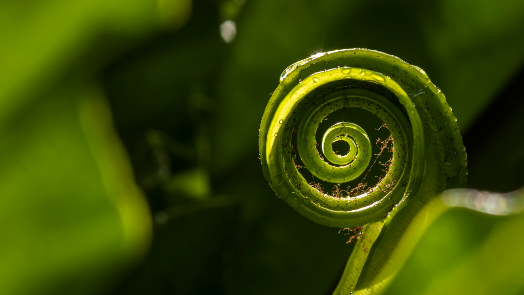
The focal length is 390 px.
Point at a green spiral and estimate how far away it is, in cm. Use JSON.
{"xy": [384, 101], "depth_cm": 7.0}
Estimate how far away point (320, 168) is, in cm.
8.0
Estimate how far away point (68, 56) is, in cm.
6.6
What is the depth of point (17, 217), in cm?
6.4
